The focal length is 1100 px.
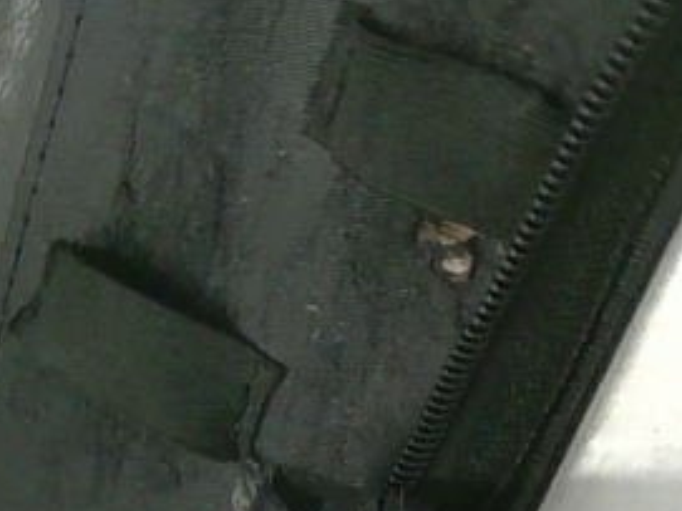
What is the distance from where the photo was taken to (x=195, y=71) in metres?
0.152

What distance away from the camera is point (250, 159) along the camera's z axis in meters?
0.150

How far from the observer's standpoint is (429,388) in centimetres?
14.4

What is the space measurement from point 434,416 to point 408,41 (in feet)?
0.158

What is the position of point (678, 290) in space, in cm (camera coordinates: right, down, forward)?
(4.2, 0.4, 13.5)

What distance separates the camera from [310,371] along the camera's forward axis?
0.150 metres

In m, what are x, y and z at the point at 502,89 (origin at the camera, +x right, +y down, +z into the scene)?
(0.020, -0.020, 0.134)

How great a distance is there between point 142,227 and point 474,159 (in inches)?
1.99

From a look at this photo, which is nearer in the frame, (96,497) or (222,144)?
(222,144)

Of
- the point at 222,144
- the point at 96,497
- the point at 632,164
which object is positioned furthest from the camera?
the point at 96,497

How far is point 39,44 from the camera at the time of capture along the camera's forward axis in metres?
0.163

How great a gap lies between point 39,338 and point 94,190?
25 millimetres

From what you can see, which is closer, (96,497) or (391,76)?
(391,76)

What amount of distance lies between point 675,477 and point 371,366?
0.043 metres

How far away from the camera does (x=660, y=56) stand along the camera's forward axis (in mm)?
128

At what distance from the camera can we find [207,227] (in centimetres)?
15.4

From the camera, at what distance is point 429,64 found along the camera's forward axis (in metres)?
0.137

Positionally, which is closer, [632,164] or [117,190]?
[632,164]

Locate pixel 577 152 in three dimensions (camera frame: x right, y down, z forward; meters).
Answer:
(0.029, -0.012, 0.133)

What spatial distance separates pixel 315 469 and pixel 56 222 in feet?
0.177

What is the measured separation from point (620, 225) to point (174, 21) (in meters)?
0.066

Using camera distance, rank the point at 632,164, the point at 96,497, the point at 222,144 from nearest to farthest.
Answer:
the point at 632,164 → the point at 222,144 → the point at 96,497

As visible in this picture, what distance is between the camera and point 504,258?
138 mm
